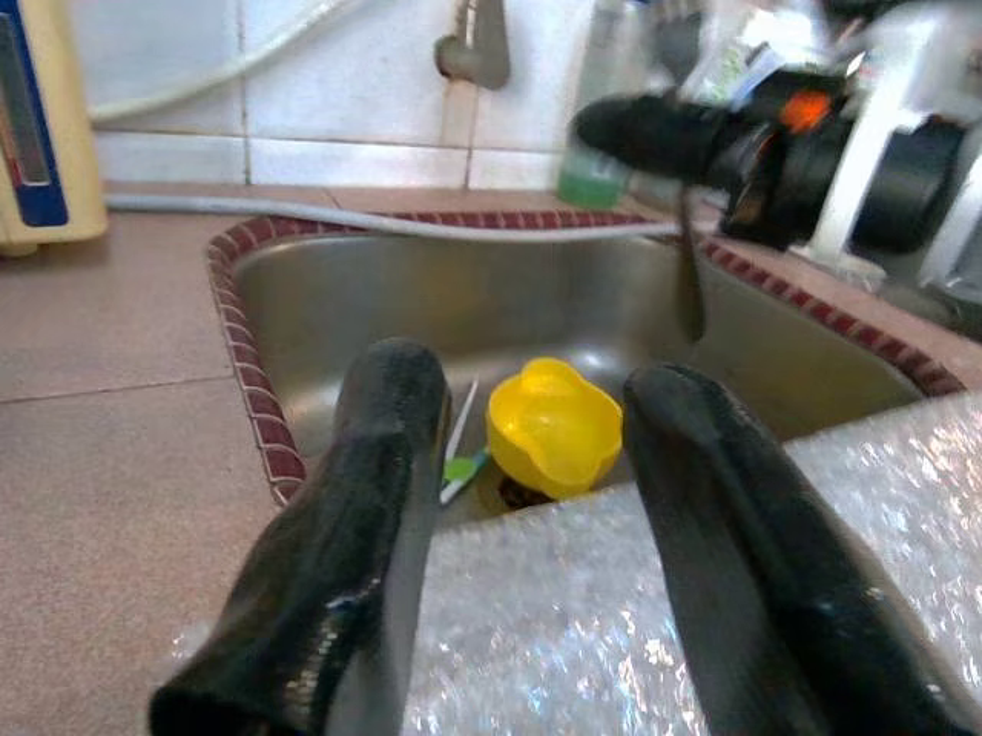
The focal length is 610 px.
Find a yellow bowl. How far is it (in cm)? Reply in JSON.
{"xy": [554, 425], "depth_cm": 47.9}
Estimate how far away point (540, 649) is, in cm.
14.2
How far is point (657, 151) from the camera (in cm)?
23.2
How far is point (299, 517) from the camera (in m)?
0.062
